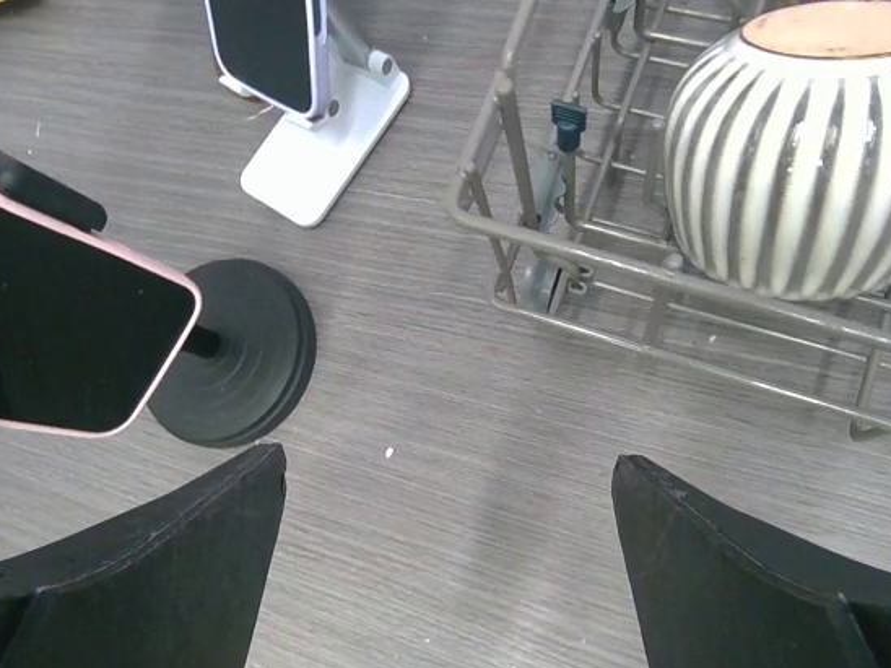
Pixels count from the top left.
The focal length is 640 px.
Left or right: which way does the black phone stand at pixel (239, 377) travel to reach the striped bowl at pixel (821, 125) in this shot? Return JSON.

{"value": "right"}

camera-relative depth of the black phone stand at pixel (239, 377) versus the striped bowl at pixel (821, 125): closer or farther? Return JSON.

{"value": "farther"}

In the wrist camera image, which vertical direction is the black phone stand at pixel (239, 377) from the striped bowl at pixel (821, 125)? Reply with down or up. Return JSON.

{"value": "down"}

